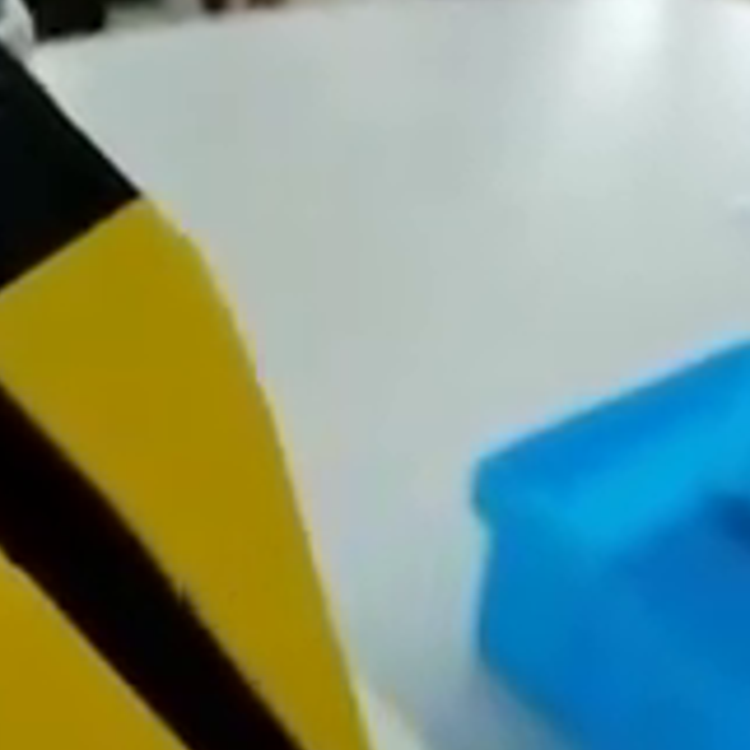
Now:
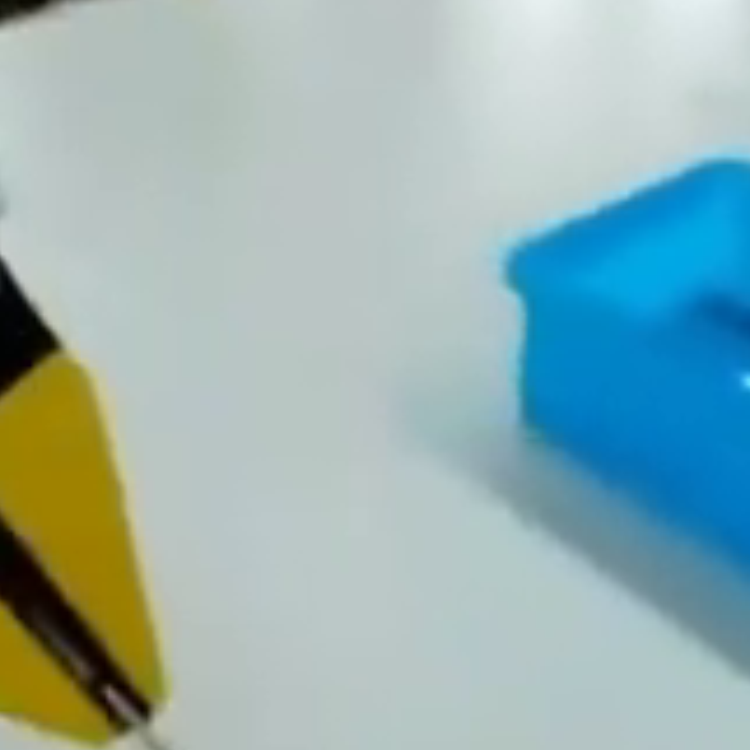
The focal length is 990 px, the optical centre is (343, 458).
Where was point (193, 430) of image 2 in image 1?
hidden
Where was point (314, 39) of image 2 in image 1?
[341, 107]
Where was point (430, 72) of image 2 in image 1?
[460, 161]
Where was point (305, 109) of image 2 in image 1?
[311, 192]
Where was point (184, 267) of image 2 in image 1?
hidden
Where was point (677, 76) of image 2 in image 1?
[732, 194]
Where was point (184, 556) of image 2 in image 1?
out of view
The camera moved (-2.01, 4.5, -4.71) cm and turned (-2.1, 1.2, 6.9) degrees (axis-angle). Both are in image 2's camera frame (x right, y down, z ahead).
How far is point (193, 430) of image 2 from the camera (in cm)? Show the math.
In image 1: hidden, so can't triangulate
Depth ≈ 29.7 cm
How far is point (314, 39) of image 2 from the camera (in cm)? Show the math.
In image 1: (341, 107)
Lens distortion: too large to triangulate
Depth ≈ 59.7 cm
